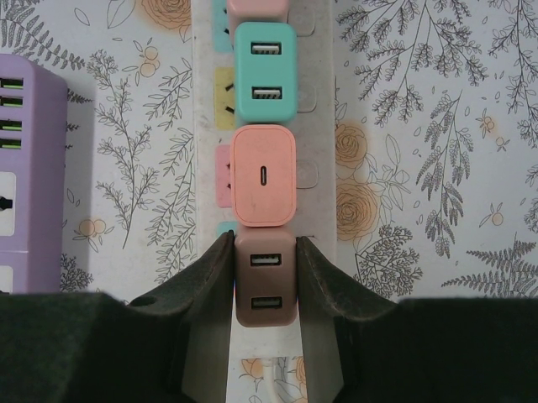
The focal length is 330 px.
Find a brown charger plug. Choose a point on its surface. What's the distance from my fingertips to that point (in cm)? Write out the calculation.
Where the fingertips would meet: pixel (266, 242), depth ≈ 14.9 cm
Brown charger plug: pixel (266, 287), depth ≈ 13.1 cm
Forward = object depth - fingertip depth = 13.1 - 14.9 = -1.8 cm
Right of the fingertips ≈ 0.0 cm
Down from the fingertips ≈ 1.6 cm
Distance = √(forward² + right² + down²) = √((-1.8)² + 0.0² + 1.6²) = 2.4 cm
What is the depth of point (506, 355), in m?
0.031
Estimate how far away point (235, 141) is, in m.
0.135
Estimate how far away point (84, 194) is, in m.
0.204
